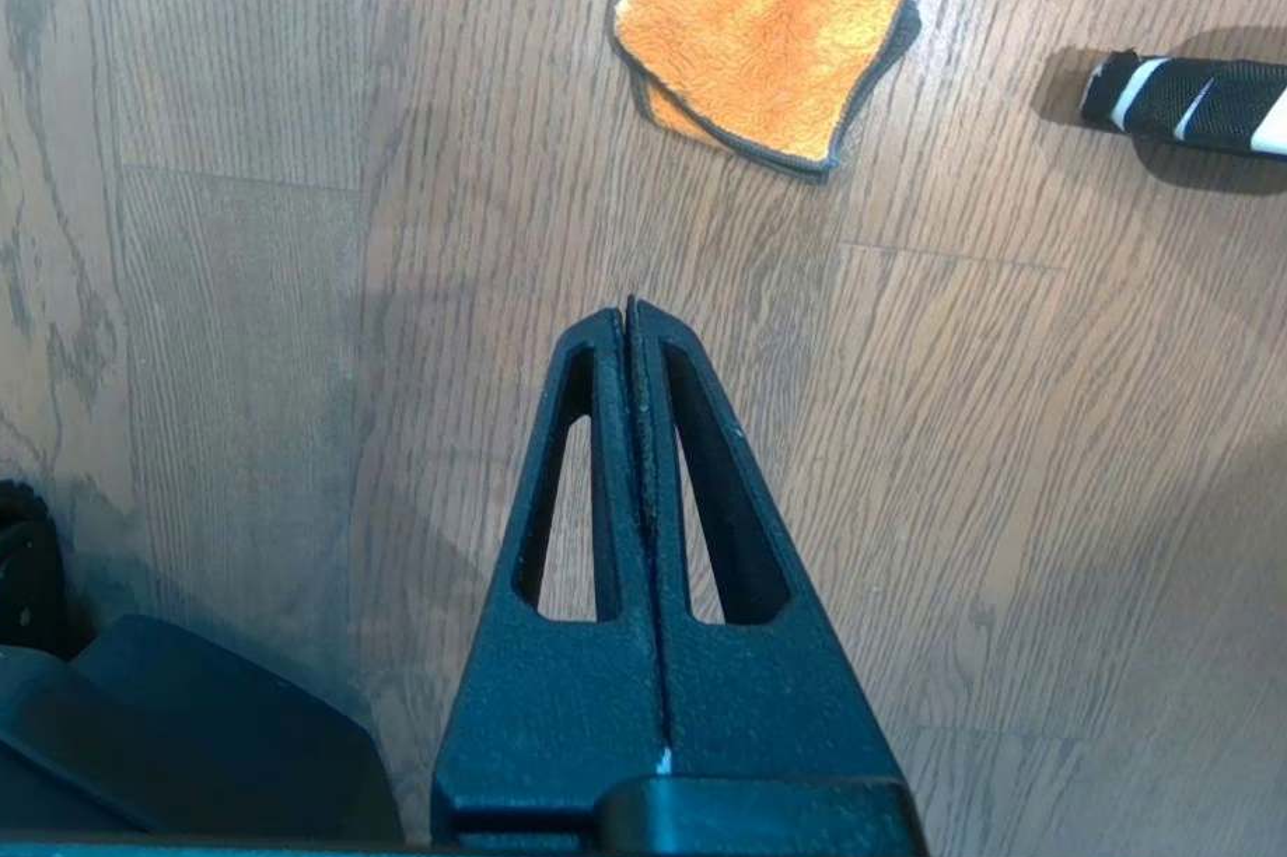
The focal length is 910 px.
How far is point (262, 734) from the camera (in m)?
0.50
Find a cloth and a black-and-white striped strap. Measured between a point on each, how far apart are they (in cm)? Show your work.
Cloth: pixel (763, 27), depth ≈ 39.9 cm
Black-and-white striped strap: pixel (1181, 100), depth ≈ 36.6 cm
Gap across the image ≈ 16.9 cm
Depth gap = 39.9 - 36.6 = 3.3 cm
Total distance = √(gap across the image² + depth gap²) = √(16.9² + 3.3²) = 17.2 cm
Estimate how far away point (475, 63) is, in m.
0.44
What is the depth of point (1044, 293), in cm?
47.4
